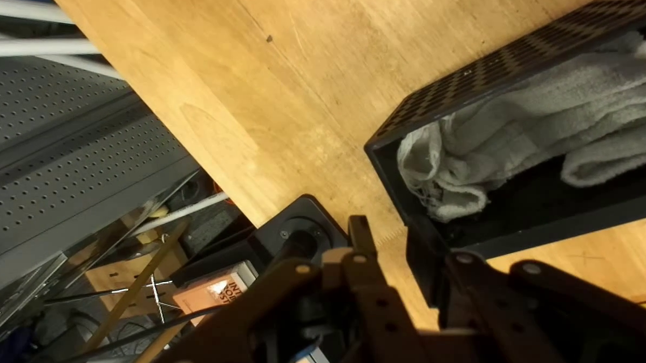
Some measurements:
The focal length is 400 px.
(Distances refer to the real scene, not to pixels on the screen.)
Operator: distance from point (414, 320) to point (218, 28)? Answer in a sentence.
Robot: The distance of point (414, 320) from point (218, 28) is about 333 mm.
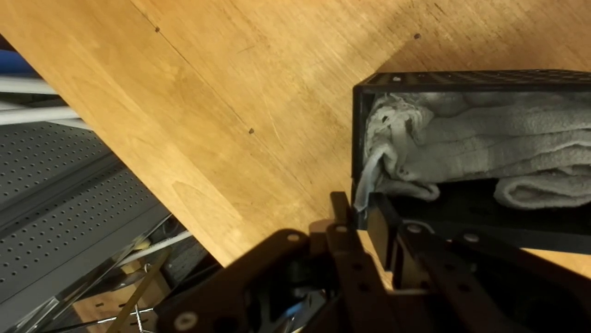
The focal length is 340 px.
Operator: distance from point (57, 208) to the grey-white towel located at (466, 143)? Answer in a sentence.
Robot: The distance of point (57, 208) from the grey-white towel located at (466, 143) is about 1030 mm.
